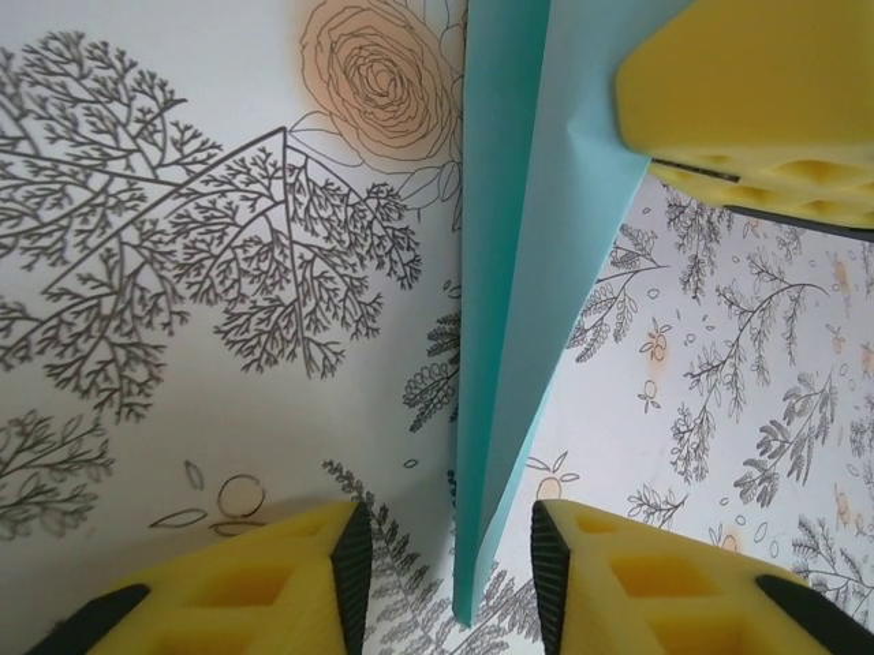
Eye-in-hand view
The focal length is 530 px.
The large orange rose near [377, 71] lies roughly 0.095 m from the fingertips.
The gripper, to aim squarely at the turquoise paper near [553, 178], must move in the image up.
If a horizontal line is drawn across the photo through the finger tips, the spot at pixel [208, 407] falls above it.
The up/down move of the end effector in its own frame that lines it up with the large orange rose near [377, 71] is 0.072 m up.
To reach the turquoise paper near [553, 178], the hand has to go right.
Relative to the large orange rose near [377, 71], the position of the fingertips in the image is lower.
